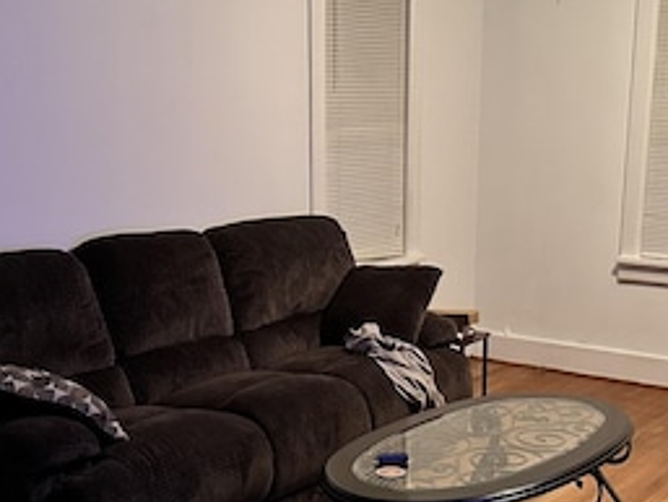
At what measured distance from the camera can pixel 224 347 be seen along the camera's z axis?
4.31m

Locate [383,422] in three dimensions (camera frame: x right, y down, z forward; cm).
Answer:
(18, 63, 406)

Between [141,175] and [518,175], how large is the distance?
8.42ft

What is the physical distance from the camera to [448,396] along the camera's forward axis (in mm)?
4528

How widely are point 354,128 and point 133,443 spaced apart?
8.67 feet

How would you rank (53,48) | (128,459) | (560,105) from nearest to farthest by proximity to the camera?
1. (128,459)
2. (53,48)
3. (560,105)

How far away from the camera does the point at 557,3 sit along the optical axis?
19.9 feet

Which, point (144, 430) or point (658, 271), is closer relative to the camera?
point (144, 430)

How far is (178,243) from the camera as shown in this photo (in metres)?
4.32

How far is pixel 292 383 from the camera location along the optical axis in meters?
3.89

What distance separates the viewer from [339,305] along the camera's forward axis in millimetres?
4779

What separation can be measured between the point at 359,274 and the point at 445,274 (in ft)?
5.04

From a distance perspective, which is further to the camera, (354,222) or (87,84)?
(354,222)

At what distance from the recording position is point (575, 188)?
6087mm

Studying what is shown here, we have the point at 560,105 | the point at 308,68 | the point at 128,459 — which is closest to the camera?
the point at 128,459

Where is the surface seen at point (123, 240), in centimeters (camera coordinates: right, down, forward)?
(-76, -3, 417)

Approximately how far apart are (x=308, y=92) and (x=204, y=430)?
2.19 meters

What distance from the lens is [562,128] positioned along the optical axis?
611 centimetres

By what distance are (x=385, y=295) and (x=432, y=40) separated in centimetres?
182

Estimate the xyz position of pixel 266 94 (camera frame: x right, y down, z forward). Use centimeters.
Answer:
(-29, -67, 499)

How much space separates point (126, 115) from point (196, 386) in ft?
3.58

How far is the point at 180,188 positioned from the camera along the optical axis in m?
4.63

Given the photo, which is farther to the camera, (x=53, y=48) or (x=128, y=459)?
(x=53, y=48)
